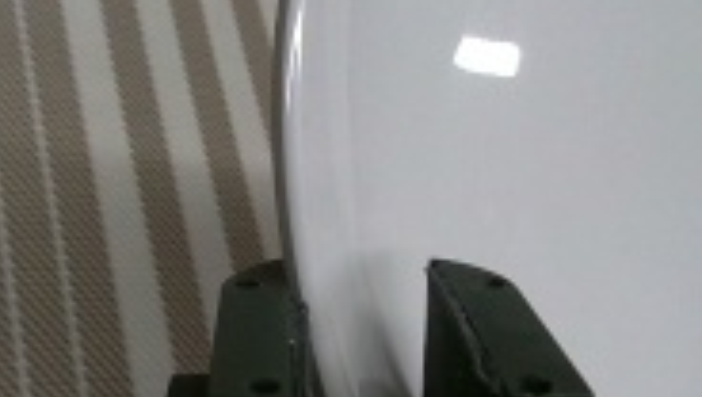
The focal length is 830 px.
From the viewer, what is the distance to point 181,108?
229 millimetres

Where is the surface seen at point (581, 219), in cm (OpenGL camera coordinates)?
(4.5, -0.5, -16.8)

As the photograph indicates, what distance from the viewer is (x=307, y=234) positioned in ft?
0.315

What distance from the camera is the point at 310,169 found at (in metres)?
0.099

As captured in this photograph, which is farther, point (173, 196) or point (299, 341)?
point (173, 196)

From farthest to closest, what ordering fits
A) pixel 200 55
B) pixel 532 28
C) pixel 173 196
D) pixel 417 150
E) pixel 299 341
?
1. pixel 200 55
2. pixel 173 196
3. pixel 532 28
4. pixel 417 150
5. pixel 299 341

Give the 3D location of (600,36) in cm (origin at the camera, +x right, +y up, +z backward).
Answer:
(5.1, 3.3, -18.0)

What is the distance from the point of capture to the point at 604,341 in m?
0.165

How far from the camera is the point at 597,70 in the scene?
177mm

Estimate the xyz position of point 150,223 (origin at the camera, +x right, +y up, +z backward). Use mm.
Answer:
(-50, -6, -204)

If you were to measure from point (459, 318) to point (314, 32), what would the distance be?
42 millimetres

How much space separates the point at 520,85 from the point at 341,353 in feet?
0.284

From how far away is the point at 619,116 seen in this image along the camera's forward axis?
17.8 cm

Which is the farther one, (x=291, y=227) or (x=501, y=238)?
(x=501, y=238)

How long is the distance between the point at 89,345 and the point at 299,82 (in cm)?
10.3

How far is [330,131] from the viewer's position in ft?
0.345

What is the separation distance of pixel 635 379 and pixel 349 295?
0.091 meters

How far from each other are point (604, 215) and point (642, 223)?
1.1 cm

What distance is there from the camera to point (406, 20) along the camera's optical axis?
139mm

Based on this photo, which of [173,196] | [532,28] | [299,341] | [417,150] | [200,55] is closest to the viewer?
[299,341]

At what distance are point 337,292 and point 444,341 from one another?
0.048ft

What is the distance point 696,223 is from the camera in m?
0.184

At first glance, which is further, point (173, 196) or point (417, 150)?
point (173, 196)
